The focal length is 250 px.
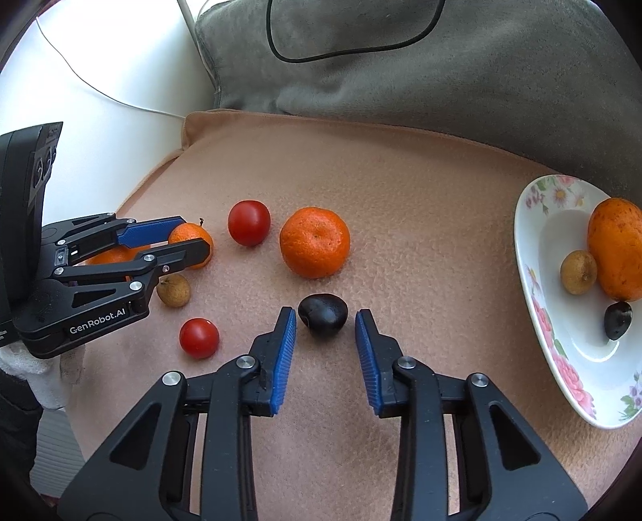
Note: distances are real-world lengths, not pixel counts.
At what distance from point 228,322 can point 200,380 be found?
0.076 metres

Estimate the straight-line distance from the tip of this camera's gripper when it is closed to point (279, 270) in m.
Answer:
0.048

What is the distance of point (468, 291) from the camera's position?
120mm

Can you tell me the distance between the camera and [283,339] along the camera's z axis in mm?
93

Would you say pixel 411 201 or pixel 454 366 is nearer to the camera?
pixel 454 366

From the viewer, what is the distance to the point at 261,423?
0.103 metres

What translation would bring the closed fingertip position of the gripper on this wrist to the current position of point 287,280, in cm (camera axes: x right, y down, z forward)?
(-2.3, -1.9, 2.3)

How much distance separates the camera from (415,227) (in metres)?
0.152

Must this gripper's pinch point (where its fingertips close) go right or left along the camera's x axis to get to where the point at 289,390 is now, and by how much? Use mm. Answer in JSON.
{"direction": "left", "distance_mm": 18}

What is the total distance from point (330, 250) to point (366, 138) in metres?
0.142

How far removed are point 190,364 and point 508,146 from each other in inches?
11.13

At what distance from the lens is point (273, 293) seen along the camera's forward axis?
0.149 m

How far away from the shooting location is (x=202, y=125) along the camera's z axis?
0.302 meters

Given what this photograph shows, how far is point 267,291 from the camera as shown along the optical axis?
0.150 m

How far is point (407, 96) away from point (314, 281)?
0.160 metres

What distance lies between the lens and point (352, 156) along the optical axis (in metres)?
0.207

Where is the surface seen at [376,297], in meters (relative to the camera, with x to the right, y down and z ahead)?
(0.030, 0.025, 0.132)

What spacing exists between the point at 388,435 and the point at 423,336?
54mm

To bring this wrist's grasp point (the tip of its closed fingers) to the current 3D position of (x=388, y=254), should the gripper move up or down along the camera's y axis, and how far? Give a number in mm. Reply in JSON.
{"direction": "up", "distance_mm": 36}

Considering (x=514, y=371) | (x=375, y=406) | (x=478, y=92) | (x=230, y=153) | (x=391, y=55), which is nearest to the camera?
(x=375, y=406)

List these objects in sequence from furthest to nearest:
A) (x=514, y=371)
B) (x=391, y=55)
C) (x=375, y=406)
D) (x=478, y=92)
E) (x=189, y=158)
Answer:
(x=189, y=158) → (x=391, y=55) → (x=478, y=92) → (x=514, y=371) → (x=375, y=406)

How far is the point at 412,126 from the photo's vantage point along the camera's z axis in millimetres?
191

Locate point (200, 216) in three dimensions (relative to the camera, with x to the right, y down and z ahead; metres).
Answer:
(-0.116, -0.034, 0.211)

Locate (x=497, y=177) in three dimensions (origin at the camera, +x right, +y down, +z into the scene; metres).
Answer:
(0.139, -0.060, 0.154)

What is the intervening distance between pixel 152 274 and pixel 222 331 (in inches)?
2.20

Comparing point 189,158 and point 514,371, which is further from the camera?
point 189,158

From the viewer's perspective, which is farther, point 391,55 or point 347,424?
point 391,55
